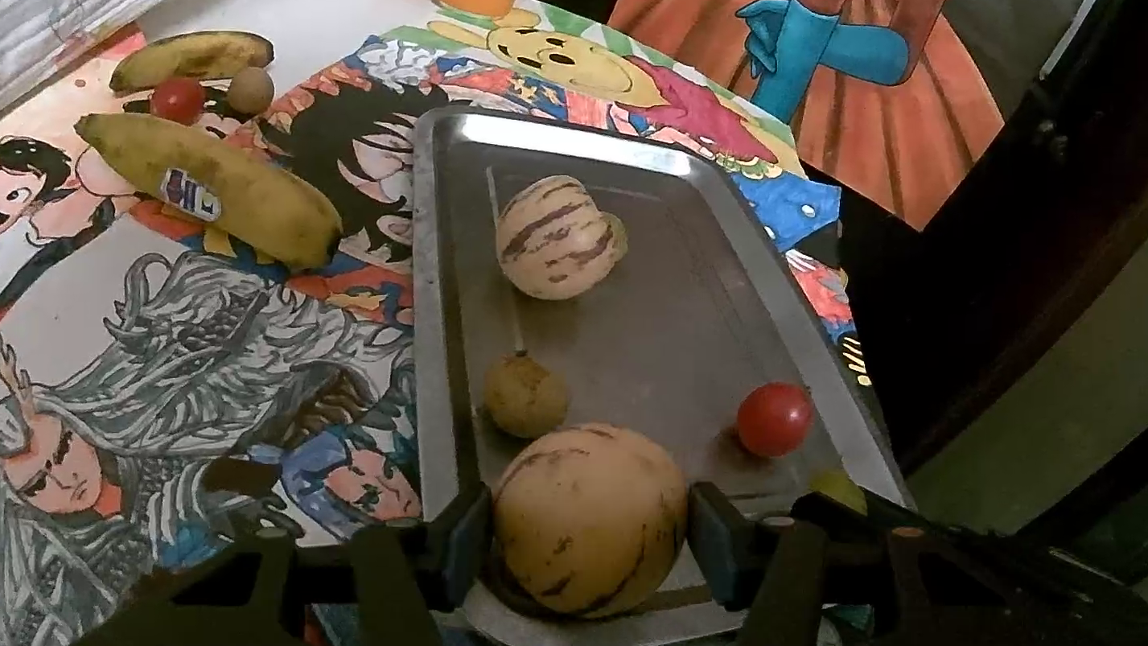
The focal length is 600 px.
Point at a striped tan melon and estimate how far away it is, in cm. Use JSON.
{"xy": [590, 520], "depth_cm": 13.4}
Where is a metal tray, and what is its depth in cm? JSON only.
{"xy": [439, 294], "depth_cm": 22.0}
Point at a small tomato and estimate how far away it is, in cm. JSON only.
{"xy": [178, 99], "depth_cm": 23.2}
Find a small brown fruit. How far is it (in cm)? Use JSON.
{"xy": [525, 395], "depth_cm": 19.2}
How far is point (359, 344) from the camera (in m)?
0.20
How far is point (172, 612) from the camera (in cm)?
6.1
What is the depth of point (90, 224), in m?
0.18
